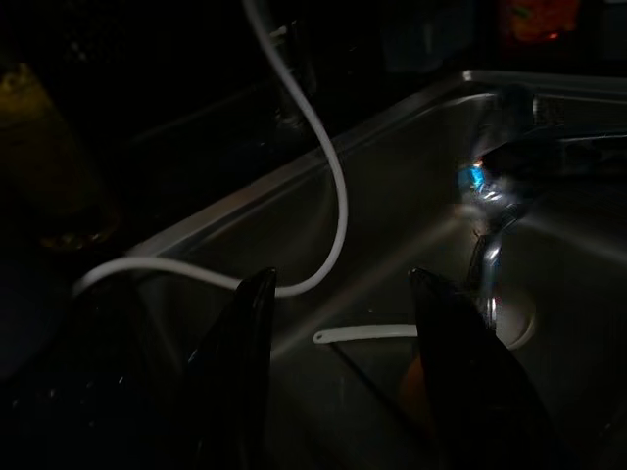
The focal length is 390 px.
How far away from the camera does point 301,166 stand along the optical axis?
458 millimetres

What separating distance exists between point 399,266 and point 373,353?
137 millimetres

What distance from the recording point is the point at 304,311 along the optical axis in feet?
1.664

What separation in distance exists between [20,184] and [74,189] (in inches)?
1.72

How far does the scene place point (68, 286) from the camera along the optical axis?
312 mm

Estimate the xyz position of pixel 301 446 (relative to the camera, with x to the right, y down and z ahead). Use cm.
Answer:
(-1.3, 21.5, 39.7)

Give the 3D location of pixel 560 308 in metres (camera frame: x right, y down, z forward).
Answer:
(0.297, 0.087, 0.466)

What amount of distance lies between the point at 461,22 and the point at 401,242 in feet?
1.066

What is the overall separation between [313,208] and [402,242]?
0.166 metres

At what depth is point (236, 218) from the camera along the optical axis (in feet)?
1.386

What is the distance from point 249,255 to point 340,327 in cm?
15.9

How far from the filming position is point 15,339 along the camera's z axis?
10.13 inches

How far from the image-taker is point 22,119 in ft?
1.091

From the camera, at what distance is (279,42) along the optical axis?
0.426 metres

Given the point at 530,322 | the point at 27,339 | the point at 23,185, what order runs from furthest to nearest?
the point at 530,322
the point at 23,185
the point at 27,339

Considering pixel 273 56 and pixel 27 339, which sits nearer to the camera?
pixel 27 339

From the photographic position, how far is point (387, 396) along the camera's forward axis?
0.432 metres

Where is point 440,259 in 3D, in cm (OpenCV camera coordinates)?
(18.0, 3.4, 55.7)

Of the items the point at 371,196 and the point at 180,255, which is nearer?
the point at 180,255

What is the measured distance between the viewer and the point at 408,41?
0.538 meters

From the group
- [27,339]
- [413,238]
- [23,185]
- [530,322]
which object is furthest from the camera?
[413,238]

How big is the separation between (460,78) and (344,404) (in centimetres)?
46.2

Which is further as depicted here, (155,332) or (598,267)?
(598,267)
